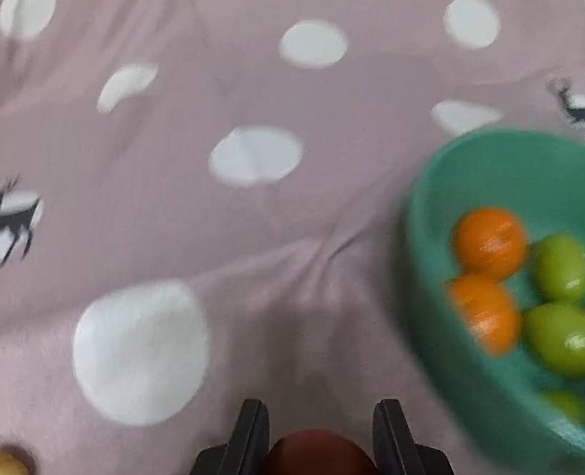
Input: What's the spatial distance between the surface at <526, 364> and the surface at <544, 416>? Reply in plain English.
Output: Roughly 0.104 m in a straight line.
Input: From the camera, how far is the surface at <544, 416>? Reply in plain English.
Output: That's 0.107 m.
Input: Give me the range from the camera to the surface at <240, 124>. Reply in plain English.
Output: Depth: 0.354 m.
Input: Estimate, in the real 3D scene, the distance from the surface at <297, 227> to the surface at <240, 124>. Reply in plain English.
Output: Looks like 0.130 m.
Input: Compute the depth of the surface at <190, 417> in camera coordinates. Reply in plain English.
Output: About 0.186 m.
